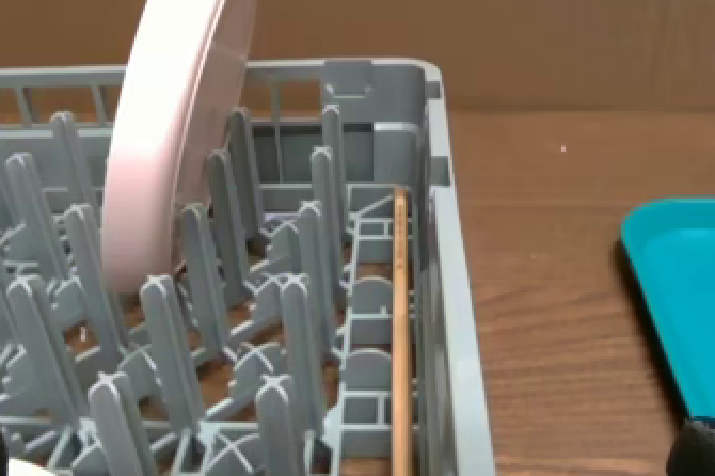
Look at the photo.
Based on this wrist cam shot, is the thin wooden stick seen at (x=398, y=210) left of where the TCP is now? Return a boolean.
false
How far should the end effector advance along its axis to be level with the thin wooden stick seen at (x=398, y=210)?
The thin wooden stick seen at (x=398, y=210) is 30.2 centimeters ahead.
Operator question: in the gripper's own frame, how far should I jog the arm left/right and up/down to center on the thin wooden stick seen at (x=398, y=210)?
The sideways and vertical offset from the gripper's axis to the thin wooden stick seen at (x=398, y=210) is 3.4 centimeters right and 11.7 centimeters down.
